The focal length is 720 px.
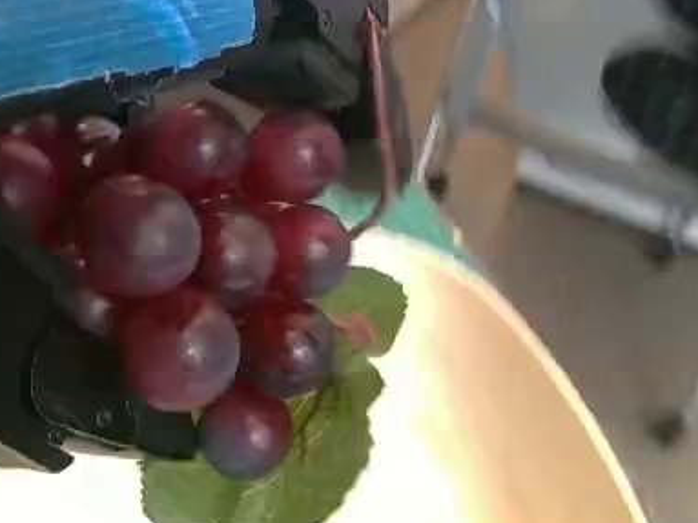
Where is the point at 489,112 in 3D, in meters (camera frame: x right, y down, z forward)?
(0.221, -0.239, 1.156)

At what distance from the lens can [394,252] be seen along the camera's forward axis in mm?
326

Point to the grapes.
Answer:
(201,279)

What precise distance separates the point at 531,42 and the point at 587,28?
3.41 inches

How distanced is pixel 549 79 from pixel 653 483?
722 millimetres

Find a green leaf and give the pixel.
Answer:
[274,480]

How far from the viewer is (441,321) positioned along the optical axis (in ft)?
1.08

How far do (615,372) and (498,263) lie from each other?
1.102 feet

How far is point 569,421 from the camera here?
0.29 m

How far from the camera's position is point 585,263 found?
1.72 metres

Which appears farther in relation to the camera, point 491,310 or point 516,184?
point 516,184

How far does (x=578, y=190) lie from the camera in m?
1.81

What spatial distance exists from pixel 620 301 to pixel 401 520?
57.48 inches

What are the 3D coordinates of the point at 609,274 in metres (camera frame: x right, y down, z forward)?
(0.584, 0.025, 1.703)

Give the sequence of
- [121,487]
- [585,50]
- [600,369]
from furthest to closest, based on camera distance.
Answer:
1. [600,369]
2. [585,50]
3. [121,487]

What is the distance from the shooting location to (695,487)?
1.33m

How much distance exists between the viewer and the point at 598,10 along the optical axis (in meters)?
0.95

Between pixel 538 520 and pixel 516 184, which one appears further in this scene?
pixel 516 184

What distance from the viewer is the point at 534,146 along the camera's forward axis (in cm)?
116.4
